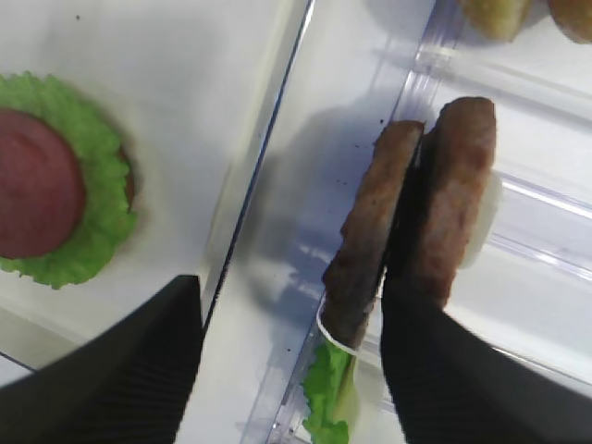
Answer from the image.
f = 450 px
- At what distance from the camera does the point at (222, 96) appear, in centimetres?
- 23.6 centimetres
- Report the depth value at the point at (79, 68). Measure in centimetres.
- 25.1 centimetres
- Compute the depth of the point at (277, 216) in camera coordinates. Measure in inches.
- 9.7 inches
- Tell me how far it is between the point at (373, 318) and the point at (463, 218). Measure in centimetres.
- 12.4 centimetres
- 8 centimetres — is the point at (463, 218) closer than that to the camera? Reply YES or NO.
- NO
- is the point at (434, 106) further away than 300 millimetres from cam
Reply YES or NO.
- NO
